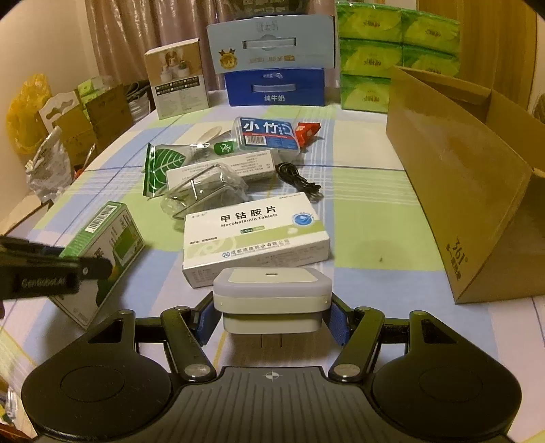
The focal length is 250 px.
Query: depth check: the surface at (294,213) vs the surface at (172,223), which is farther
a) the surface at (172,223)
b) the surface at (294,213)
Result: a
Query: Give the depth of the surface at (332,37) relative to the camera.
a) 189 millimeters
b) 388 millimeters
Result: b
Query: How far off is the surface at (273,72) from the surface at (255,327)?
a) 536 millimeters
b) 2286 millimeters
c) 1107 millimeters
Result: a
Query: dist the surface at (332,37) to the surface at (295,409)?
a) 59 millimeters
b) 566 millimeters
c) 125 millimeters
d) 266 millimeters
Result: b
